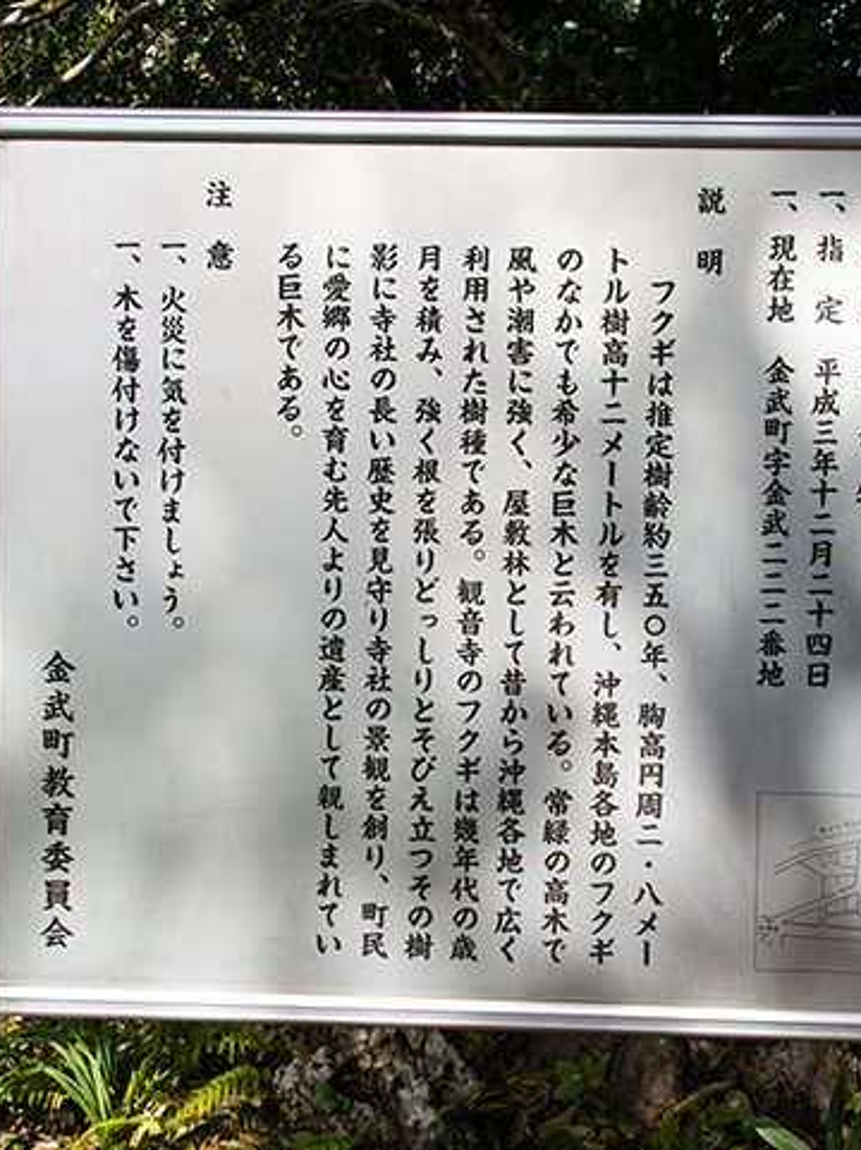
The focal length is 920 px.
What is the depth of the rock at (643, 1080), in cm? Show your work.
Opposite edges: (648, 1035), (648, 1125)
Real size ≈ 29.1 cm
Size in the image = 1125 - 1035 = 90 px
Depth = focal length × real size / size in the image = 920 × 29.1 / 90 = 297.5 cm
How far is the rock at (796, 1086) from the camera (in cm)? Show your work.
Opposite edges: (740, 1066), (849, 1066)
Real size ≈ 34.9 cm
Size in the image = 849 - 740 = 109 px
Depth = focal length × real size / size in the image = 920 × 34.9 / 109 = 294.6 cm
